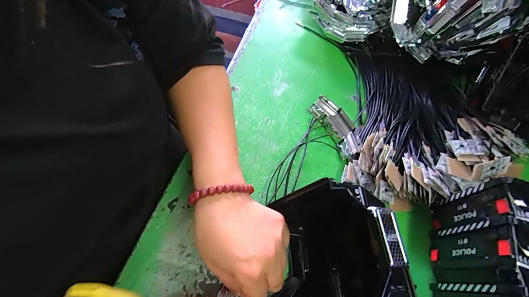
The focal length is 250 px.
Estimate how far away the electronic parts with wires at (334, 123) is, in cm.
36.5
